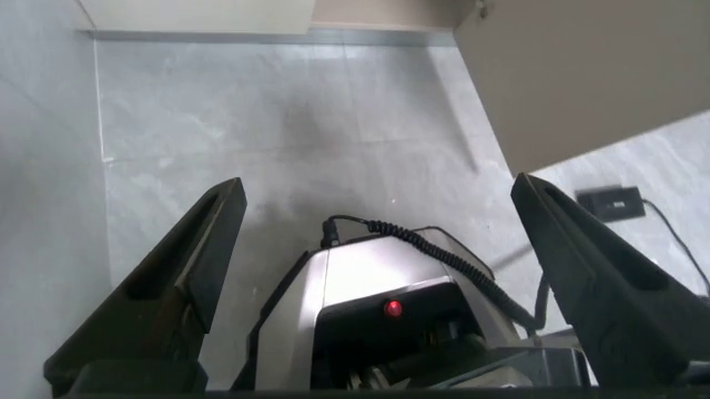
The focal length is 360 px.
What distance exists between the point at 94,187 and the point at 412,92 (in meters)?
0.758

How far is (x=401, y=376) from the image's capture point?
46.4 centimetres

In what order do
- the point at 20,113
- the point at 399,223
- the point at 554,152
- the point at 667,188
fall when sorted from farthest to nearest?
1. the point at 667,188
2. the point at 399,223
3. the point at 554,152
4. the point at 20,113

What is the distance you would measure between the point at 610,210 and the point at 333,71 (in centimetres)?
89.9

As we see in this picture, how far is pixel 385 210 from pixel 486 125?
40.1 cm

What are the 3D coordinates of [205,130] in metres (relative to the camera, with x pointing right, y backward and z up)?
(-0.324, -0.797, 0.161)

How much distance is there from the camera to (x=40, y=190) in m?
0.484

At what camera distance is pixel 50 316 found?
18.96 inches

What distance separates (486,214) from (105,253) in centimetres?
88.1

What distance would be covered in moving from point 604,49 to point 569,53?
61 millimetres

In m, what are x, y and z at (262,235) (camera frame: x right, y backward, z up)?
(-0.197, -0.792, -0.072)

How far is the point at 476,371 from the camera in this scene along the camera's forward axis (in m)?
0.432

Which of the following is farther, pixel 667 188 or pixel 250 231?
pixel 667 188

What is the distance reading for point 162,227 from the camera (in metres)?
0.742

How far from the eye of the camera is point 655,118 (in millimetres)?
549

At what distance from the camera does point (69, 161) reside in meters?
0.584

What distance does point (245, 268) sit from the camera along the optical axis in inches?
30.38

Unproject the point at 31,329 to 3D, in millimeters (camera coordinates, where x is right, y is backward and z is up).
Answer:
(-391, -436, -156)

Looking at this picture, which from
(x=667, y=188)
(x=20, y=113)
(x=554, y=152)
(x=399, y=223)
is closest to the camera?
(x=20, y=113)

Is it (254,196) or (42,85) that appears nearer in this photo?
(42,85)

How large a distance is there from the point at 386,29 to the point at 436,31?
129 millimetres

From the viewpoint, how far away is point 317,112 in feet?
2.888

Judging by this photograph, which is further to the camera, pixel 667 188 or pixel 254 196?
pixel 667 188
